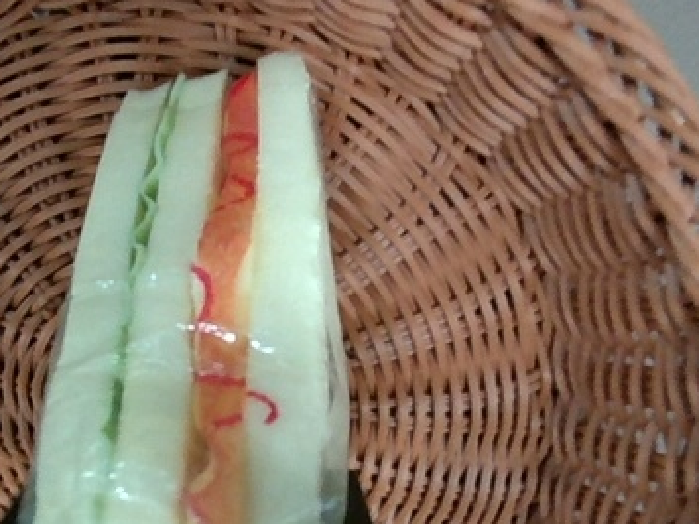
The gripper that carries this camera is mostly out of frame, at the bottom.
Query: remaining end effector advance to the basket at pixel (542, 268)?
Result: 0.040 metres in the pointing direction.
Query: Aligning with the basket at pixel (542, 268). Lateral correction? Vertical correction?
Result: 0.077 metres to the right and 0.044 metres up should do it.
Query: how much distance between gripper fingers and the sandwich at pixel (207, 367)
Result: About 0.044 metres straight-line.
